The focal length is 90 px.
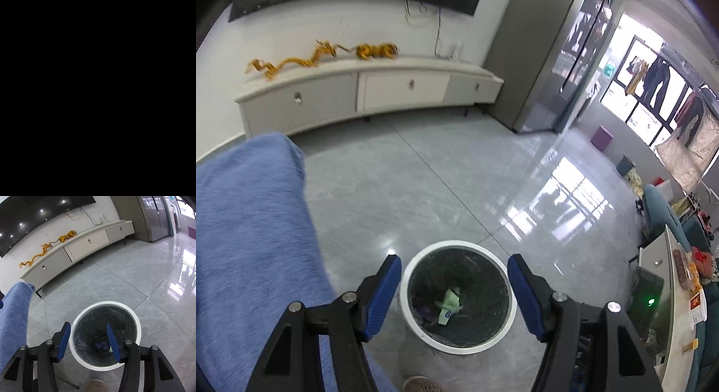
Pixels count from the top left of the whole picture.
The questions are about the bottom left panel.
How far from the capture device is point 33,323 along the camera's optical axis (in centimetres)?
79.5

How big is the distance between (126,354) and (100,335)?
15.73 inches

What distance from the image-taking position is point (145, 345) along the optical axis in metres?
0.411

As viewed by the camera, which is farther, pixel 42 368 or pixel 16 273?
pixel 16 273

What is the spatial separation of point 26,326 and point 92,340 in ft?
0.979

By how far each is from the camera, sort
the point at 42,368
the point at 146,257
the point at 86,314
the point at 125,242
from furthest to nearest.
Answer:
the point at 125,242, the point at 146,257, the point at 86,314, the point at 42,368

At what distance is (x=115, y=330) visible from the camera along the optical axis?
99 mm

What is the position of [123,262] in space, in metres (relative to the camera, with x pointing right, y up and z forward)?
(0.291, 0.354, 0.982)

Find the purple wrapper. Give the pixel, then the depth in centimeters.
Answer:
(102, 345), 40.2 centimeters

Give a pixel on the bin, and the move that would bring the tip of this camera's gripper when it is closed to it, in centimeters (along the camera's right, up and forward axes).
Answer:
[94, 304], offset (-0.1, 0.3, 23.8)

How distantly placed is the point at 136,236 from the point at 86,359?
177.3cm

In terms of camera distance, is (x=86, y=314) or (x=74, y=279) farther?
(x=74, y=279)

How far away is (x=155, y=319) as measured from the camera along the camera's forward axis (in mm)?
484

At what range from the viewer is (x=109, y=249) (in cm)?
132.1

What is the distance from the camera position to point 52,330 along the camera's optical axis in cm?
66.8

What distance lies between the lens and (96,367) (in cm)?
20.0

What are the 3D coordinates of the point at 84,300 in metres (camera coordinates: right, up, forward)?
(-0.114, -0.058, 0.776)

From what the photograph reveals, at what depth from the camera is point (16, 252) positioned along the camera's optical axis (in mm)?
803

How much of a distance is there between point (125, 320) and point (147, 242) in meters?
1.489
